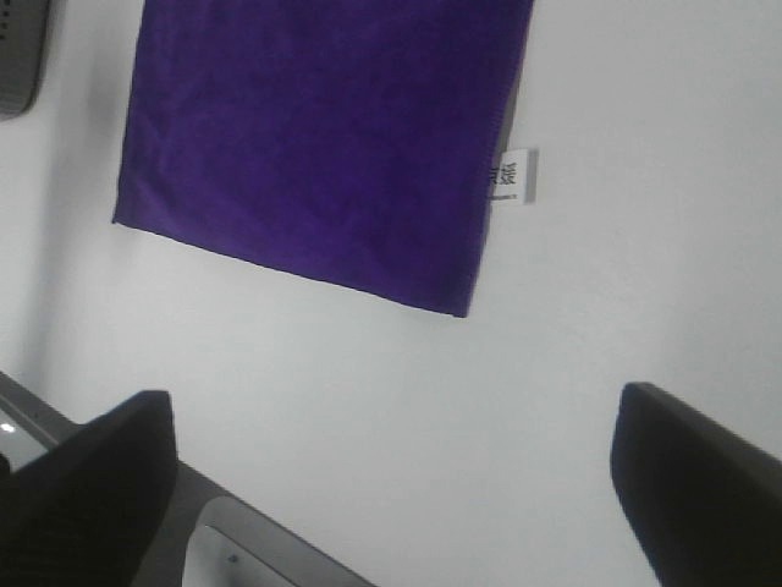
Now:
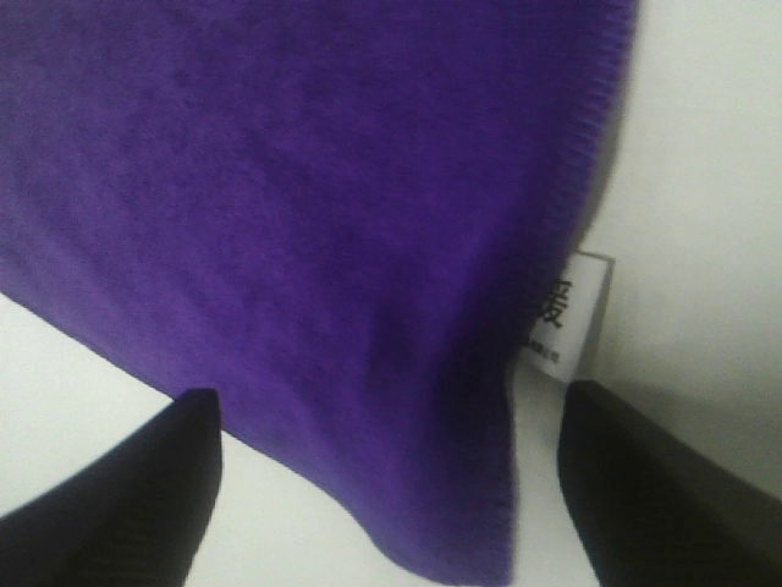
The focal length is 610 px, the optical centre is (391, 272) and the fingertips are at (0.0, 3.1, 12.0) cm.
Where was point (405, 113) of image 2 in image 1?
[429, 100]
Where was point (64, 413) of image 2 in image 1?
[227, 303]
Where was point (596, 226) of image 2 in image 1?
[523, 135]
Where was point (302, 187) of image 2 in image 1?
[379, 145]
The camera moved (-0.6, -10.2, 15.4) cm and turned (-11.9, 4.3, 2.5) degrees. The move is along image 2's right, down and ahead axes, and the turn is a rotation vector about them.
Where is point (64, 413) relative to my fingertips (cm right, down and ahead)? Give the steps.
Same point in image 1: (227, 303)
Lens distortion: small
Without the rotation = (227, 303) rotated by (11.9, -4.3, -2.5) degrees = (173, 183)
Disparity in y = 183 - 413 = -230 px
Pixels from centre = 183 - 272 = -89 px
Depth = (focal length * move down - pixels from centre * move ahead) / disparity = (610 * (-10.2) - (-89) * 15.4) / (-230) = (-6222 - (-1370.6)) / (-230) = -4851.4 / (-230) = 21.1 cm
Right of the camera = (x - centre x) * depth / focal length = (64 - 391) * 21.1 / 610 = -11.3 cm
Down from the camera = (y - centre y) * depth / focal length = (413 - 272) * 21.1 / 610 = 4.9 cm
Offset = (right, down, depth) - fingertips = (-11.3, 4.9, 21.1) - (0.0, 3.1, 12.0) = (-11.3, 1.8, 9.1) cm
Would the fingertips close on that exact spot? no
